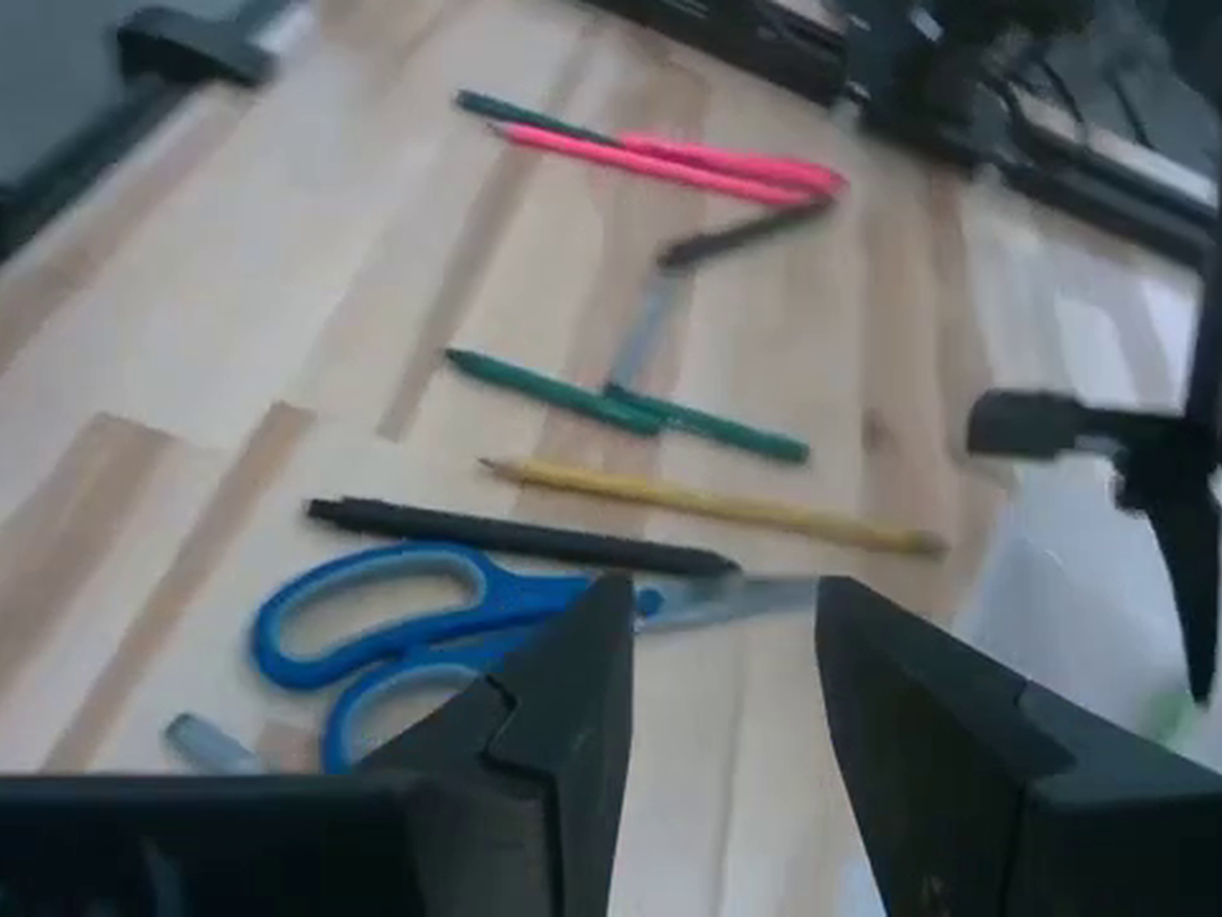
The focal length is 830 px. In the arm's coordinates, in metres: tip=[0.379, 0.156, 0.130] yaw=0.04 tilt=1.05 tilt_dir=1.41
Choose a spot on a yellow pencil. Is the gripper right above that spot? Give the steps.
Yellow pencil: pixel (831, 526)
Where the gripper would land: (501, 852)
Error right in the picture ~ 0.115 m
Error up in the picture ~ 0.127 m
Picture right, in the arm's axes = (cos(yaw), sin(yaw)) = (cos(0.04), sin(0.04)) = (0.999, 0.040)
Picture up, in the arm's axes = (-sin(yaw), cos(yaw)) = (-0.040, 0.999)
Move = error right * picture right + error up * picture up = 0.115 * (0.999, 0.040) + 0.127 * (-0.040, 0.999) = (0.110, 0.131) m
New position = tip + move = (0.379, 0.156) + (0.110, 0.131) = (0.489, 0.287) m
Distance to move = sqrt(0.110**2 + 0.131**2) = 0.171 m
Lined up (within 0.02 m)? 0.171 >= 0.02, so no
